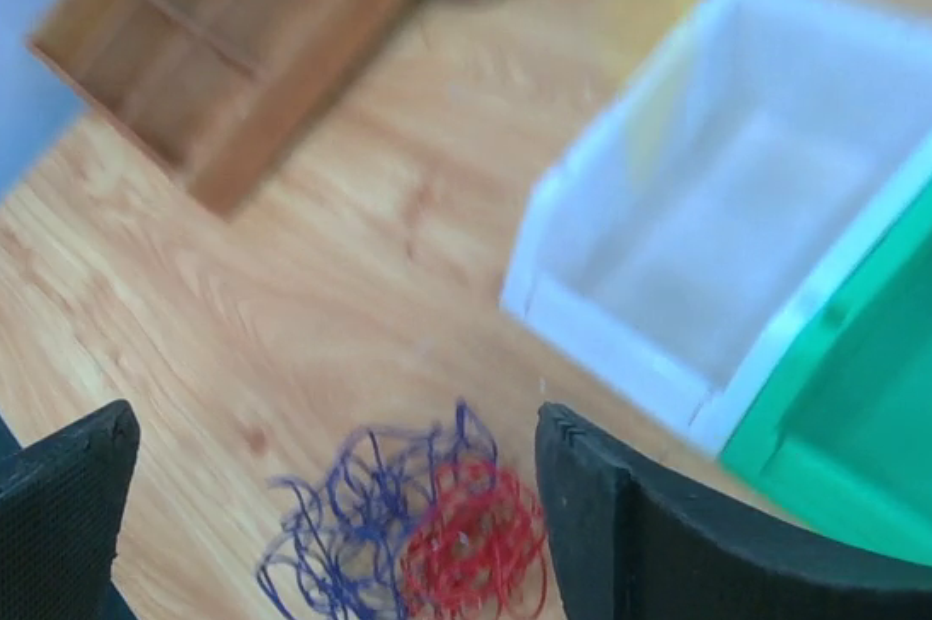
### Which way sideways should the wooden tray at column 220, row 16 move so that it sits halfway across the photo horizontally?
right

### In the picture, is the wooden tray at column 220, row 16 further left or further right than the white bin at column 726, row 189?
left

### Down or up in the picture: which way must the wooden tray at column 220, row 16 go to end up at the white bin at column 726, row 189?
down

